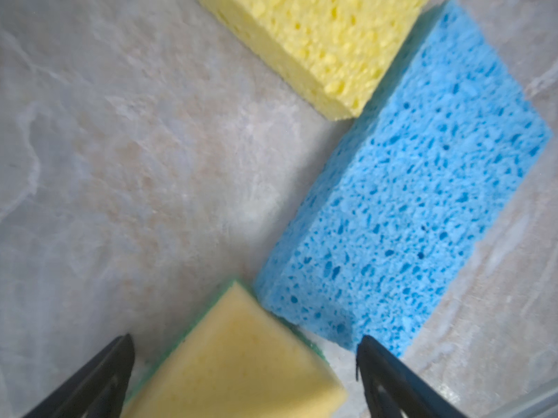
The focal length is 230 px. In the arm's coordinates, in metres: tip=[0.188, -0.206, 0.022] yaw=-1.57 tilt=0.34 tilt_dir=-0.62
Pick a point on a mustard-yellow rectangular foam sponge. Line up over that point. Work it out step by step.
Mustard-yellow rectangular foam sponge: pixel (229, 373)
Going straight down, the gripper lands at: (245, 345)
Offset right in the image ~ -0.008 m
Offset up in the image ~ -0.002 m
Image right, in the arm's axes = (cos(yaw), sin(yaw)) = (cos(-1.57), sin(-1.57)) = (0.001, -1.000)
Image up, in the arm's axes = (-sin(yaw), cos(yaw)) = (1.000, 0.001)
Move = offset right * image right + offset up * image up = -0.008 * (0.001, -1.000) + (-0.002) * (1.000, 0.001) = (-0.002, 0.008) m
Target = tip + move = (0.188, -0.206) + (-0.002, 0.008) = (0.186, -0.198) m
Length of the move = sqrt((-0.002)**2 + 0.008**2) = 0.008 m
Lined up before moving (within 0.02 m)? 0.008 < 0.02, so yes
